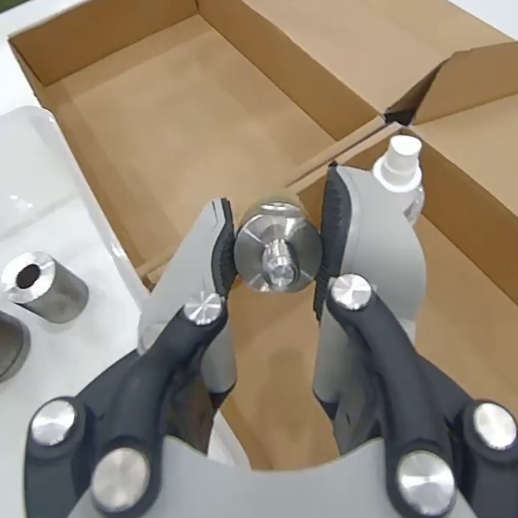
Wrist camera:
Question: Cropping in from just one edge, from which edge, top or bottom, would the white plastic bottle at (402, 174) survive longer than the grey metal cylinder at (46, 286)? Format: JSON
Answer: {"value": "bottom"}

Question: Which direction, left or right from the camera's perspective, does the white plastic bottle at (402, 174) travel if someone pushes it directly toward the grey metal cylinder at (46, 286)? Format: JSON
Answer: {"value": "left"}

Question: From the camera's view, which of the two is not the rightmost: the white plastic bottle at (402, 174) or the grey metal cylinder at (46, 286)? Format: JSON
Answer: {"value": "the grey metal cylinder"}

